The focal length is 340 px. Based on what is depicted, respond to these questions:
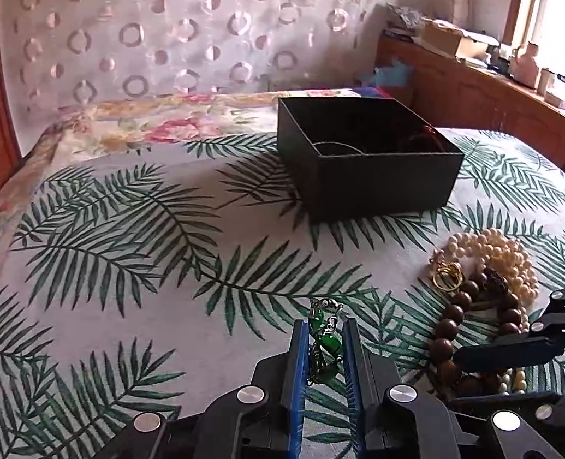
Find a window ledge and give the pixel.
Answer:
(518, 82)

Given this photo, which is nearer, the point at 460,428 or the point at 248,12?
the point at 460,428

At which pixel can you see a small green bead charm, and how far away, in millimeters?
[329, 345], 118 millimeters

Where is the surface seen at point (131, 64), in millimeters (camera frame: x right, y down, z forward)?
(-917, -970, 1669)

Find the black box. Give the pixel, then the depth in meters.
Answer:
[370, 159], 0.222 meters

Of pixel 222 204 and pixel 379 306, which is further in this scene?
pixel 222 204

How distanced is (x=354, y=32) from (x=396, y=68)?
0.447 m

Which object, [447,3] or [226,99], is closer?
[226,99]

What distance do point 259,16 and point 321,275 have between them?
2.010m

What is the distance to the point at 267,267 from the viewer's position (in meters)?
0.217

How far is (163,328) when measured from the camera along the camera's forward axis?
0.177 metres

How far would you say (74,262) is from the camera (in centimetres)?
21.3

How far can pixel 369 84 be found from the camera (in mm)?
1779

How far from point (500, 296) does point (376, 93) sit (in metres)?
1.450

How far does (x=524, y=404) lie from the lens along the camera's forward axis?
101mm

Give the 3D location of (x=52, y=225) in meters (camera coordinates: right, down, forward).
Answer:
(-0.202, -0.006, 0.243)

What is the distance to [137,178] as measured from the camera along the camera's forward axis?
0.299 m

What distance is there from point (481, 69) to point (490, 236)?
161.0cm

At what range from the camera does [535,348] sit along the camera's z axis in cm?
12.4

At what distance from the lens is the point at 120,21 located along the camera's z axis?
58.49 inches
